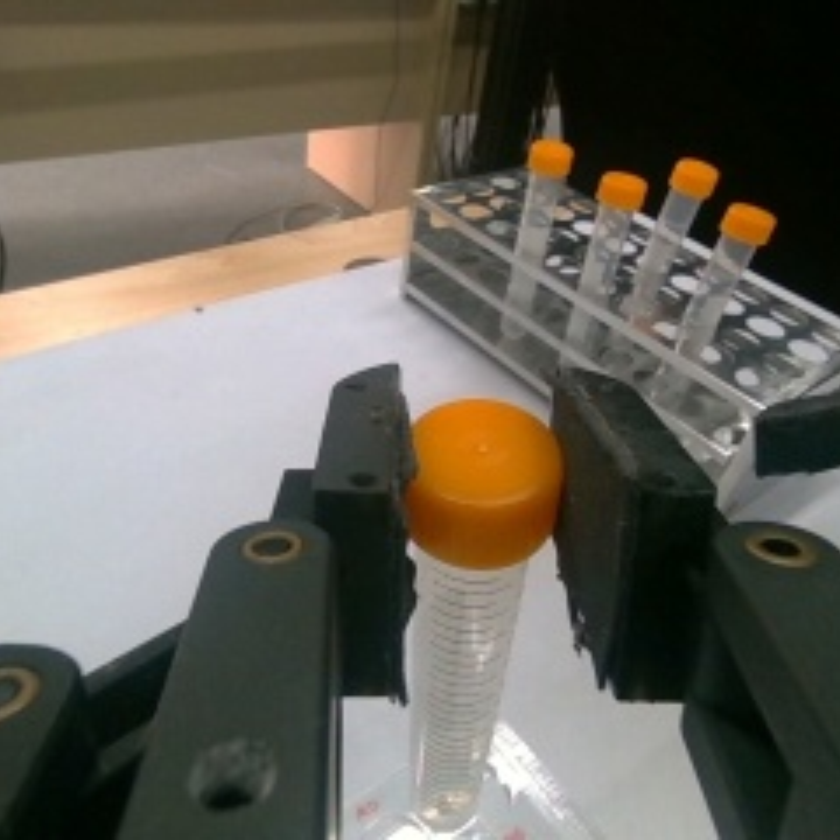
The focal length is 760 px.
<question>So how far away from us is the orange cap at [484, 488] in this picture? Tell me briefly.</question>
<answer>The orange cap at [484, 488] appears at a camera distance of 9.0 centimetres.</answer>
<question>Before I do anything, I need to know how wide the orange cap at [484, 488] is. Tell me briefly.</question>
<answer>The true width of the orange cap at [484, 488] is 1.7 centimetres.</answer>
